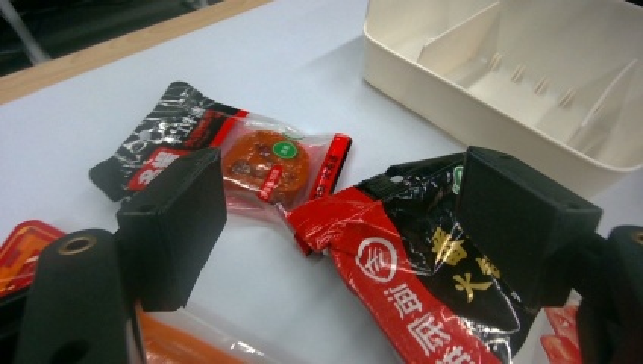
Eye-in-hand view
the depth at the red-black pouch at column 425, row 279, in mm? 189 millimetres
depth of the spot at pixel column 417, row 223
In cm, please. 20.3 centimetres
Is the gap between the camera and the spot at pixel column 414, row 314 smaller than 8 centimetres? No
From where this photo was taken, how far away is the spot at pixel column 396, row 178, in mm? 221 millimetres
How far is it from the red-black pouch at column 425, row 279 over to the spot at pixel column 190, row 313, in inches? 5.3 inches
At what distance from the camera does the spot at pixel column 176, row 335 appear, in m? 0.170 metres
